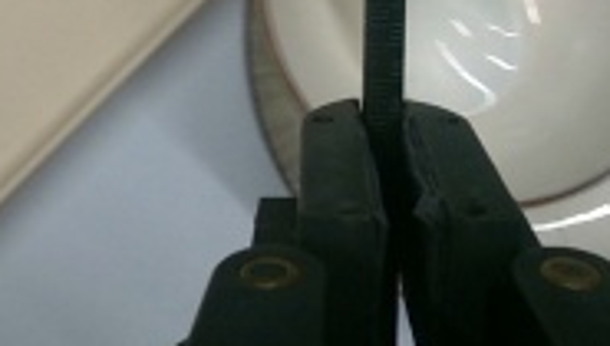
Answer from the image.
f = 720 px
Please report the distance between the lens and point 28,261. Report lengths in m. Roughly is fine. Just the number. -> 0.24
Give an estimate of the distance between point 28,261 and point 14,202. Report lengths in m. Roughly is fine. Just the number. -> 0.02
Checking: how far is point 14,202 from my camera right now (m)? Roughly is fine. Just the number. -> 0.24
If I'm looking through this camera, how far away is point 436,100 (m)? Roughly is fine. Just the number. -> 0.22
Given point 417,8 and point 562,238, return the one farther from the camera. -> point 562,238
